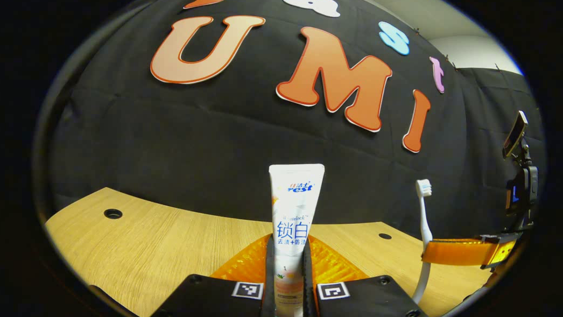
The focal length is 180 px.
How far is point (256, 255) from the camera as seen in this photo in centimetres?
10.5

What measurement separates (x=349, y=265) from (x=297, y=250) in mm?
43

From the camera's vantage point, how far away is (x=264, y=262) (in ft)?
0.315

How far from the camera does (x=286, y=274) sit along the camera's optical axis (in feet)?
0.351

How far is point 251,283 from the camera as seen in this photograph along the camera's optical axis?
6.6 centimetres

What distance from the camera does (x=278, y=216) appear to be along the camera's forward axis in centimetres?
11.8

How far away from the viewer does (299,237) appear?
0.379 feet

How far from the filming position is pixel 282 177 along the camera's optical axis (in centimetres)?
12.0

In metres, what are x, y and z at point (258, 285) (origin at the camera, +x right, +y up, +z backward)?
(-0.013, -0.074, -0.066)

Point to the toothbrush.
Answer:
(423, 220)

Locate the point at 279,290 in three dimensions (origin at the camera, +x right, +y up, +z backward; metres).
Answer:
(-0.003, -0.125, -0.104)

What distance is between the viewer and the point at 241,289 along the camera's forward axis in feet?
0.198

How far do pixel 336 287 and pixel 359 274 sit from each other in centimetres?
2.6

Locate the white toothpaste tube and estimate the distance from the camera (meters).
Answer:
(293,209), 0.118 meters
